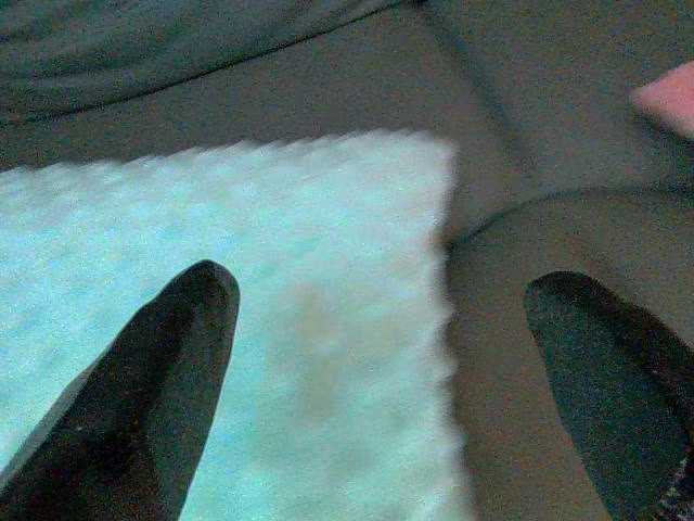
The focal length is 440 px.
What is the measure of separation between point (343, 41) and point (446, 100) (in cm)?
11.9

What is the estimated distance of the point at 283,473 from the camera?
0.416 feet

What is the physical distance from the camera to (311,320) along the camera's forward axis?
138 millimetres

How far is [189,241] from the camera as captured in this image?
6.06 inches

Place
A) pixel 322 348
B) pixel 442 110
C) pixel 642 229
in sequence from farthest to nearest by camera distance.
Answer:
pixel 442 110, pixel 642 229, pixel 322 348

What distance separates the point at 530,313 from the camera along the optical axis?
0.102 metres

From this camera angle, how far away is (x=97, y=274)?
0.151 meters

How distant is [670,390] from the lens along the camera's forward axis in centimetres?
6.1

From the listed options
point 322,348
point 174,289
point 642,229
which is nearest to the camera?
point 174,289

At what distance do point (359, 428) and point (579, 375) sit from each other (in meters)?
0.067

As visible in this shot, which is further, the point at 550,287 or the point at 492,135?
the point at 492,135

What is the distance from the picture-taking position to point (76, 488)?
50 millimetres

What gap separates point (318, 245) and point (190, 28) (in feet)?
1.047

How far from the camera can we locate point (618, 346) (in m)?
0.070

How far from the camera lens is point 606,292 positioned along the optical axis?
0.282 feet

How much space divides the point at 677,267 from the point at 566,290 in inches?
6.75

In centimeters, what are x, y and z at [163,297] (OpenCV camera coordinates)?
(-3.5, 0.8, 8.2)

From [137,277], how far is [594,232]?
0.739ft

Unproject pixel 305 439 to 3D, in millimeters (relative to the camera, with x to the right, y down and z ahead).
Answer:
(-12, 53, 128)

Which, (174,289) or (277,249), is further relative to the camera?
(277,249)

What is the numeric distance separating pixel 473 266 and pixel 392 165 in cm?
9.5

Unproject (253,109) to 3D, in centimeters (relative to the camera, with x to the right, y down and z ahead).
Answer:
(-7.2, -11.3, 33.4)

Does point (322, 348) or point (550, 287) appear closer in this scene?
point (550, 287)
